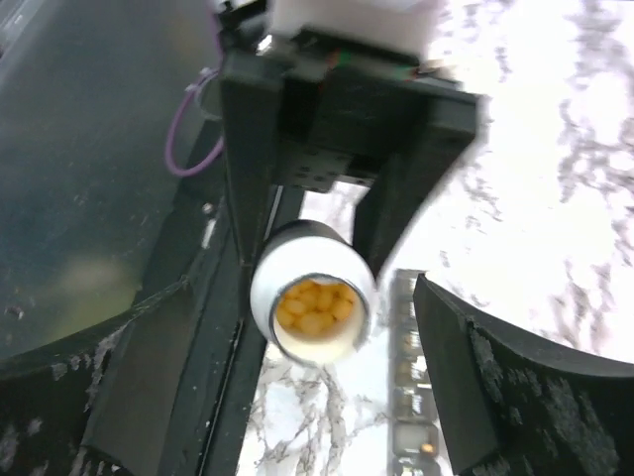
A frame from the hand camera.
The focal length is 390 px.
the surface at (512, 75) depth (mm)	519
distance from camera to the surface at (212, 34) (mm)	596
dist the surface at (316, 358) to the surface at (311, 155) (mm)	96
